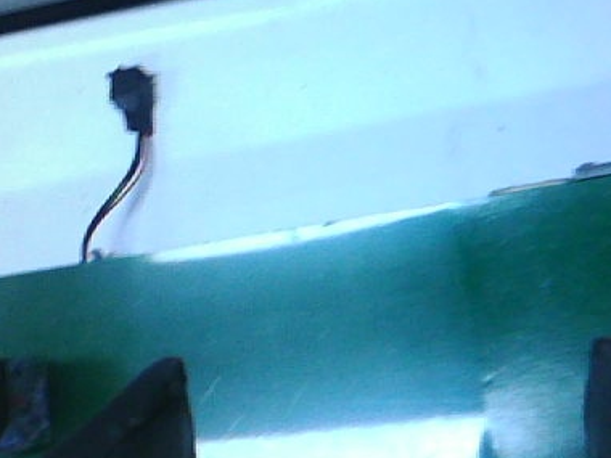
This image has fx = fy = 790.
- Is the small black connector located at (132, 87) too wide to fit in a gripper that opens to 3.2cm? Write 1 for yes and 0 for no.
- 0
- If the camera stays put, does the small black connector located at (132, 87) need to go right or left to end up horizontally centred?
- Right
